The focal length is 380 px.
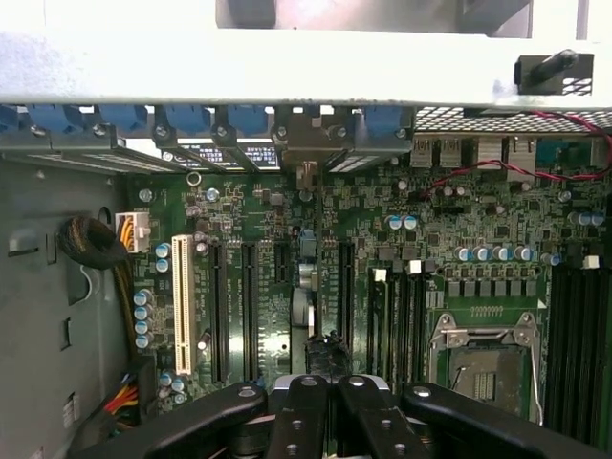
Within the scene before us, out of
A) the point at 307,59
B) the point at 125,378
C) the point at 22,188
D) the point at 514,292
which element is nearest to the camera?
the point at 307,59

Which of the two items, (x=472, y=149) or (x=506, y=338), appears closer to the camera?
(x=472, y=149)

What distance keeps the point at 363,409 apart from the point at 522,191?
211mm

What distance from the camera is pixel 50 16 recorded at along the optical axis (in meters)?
0.241

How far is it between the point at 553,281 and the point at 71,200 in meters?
0.292

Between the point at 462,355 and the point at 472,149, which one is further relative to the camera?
the point at 462,355

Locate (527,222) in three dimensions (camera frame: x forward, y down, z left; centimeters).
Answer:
(24.6, -0.8, -14.6)

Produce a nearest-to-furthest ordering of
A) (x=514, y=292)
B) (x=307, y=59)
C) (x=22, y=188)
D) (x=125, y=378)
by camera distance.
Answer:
(x=307, y=59) → (x=22, y=188) → (x=125, y=378) → (x=514, y=292)

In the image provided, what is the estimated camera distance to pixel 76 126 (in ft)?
0.390

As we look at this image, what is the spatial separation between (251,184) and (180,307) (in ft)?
0.286

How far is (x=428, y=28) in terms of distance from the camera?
0.249m

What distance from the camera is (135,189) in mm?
233

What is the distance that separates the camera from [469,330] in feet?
0.814

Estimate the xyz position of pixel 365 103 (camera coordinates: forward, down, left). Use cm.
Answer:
(8.9, -3.1, -1.4)

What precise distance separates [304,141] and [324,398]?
0.081 metres

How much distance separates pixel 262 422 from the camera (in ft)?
0.304

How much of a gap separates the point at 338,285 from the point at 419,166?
89mm

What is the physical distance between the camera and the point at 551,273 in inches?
9.85

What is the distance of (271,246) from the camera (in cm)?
24.0

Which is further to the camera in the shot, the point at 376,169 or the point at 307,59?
the point at 376,169

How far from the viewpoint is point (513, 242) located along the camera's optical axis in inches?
9.70

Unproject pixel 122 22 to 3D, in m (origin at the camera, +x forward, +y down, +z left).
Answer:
(0.244, -0.138, 0.119)
